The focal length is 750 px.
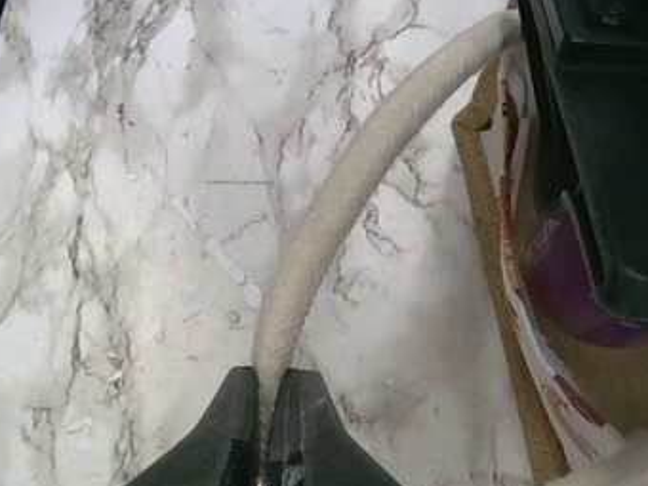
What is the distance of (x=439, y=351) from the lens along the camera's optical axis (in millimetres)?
328

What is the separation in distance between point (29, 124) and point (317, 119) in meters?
0.141

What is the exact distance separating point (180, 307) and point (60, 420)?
0.235 ft

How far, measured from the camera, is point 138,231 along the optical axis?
0.350 m

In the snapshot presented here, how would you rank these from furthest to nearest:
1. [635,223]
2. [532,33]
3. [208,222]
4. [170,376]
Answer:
[208,222] → [170,376] → [532,33] → [635,223]

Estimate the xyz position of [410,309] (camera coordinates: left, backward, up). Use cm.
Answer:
(-3.8, -33.4, -3.0)

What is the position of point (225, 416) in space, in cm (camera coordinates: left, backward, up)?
(1.5, -11.1, -2.6)

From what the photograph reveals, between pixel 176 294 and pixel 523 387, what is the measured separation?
0.516 ft

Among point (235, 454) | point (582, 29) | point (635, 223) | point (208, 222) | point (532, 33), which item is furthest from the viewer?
point (208, 222)

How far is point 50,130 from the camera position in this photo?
36.7cm

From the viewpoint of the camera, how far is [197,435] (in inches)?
4.11

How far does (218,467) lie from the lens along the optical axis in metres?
0.091

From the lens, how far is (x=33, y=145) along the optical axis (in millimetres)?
365

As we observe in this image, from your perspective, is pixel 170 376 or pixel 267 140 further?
pixel 267 140

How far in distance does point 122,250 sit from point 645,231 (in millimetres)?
271

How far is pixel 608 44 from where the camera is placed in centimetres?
13.9

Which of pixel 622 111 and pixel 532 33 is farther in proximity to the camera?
pixel 532 33

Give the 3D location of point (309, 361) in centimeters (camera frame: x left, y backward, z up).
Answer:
(0.6, -32.8, -5.2)

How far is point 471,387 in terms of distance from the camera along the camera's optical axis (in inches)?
12.70

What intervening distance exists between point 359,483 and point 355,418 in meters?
0.238

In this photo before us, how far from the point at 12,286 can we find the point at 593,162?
0.948ft

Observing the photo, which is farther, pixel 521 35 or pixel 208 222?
pixel 208 222

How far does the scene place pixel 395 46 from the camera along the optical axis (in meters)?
0.376
